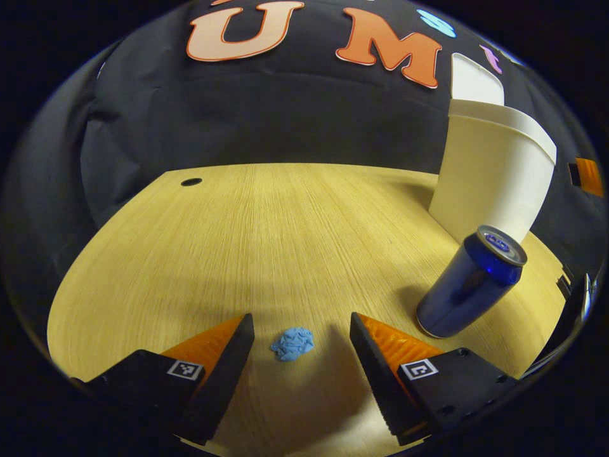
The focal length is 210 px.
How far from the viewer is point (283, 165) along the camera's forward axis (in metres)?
0.538

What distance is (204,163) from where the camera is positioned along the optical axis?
49.9 cm

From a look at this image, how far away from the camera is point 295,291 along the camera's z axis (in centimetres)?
19.0

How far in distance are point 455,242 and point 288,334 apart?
1.060ft

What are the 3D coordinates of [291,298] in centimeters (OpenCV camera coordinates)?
(-1.2, 7.6, 18.2)

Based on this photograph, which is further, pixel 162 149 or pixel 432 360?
pixel 162 149

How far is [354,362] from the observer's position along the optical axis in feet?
0.416

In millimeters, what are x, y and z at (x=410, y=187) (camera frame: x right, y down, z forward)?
(286, -126, 484)

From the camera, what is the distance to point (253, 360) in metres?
0.124

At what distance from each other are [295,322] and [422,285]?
0.155 m

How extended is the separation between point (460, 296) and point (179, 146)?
652 millimetres

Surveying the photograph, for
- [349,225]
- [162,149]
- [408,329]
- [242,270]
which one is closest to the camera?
[408,329]

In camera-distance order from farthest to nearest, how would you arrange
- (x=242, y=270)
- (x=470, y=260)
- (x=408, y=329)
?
(x=242, y=270)
(x=408, y=329)
(x=470, y=260)

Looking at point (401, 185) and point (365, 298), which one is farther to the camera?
point (401, 185)

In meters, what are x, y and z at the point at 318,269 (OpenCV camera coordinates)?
(0.015, 0.051, 0.219)

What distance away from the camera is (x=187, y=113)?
39.0 cm

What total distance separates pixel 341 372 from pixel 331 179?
16.99 inches

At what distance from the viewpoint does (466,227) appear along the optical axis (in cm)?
26.4

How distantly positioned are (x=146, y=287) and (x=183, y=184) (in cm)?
32.3

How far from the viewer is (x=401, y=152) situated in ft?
1.941

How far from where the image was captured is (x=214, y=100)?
39.0cm

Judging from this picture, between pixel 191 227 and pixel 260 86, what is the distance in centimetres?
43.9

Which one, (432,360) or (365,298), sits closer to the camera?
(432,360)
